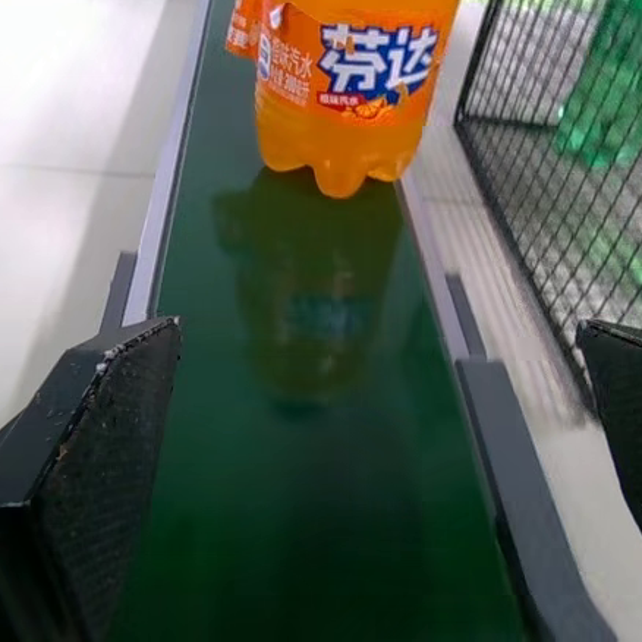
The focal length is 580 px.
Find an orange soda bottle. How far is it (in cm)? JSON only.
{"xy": [359, 10], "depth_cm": 17.3}
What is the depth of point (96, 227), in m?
0.291
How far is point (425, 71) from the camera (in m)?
0.196
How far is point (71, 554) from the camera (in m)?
0.061
